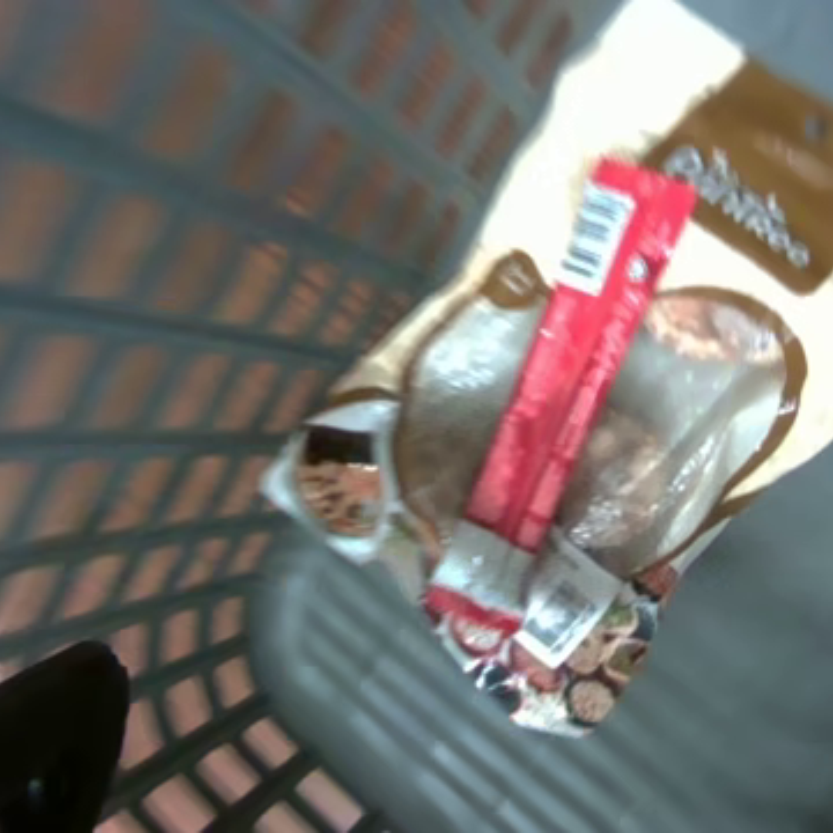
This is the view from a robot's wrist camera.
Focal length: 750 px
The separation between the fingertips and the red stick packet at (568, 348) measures 0.158 meters.
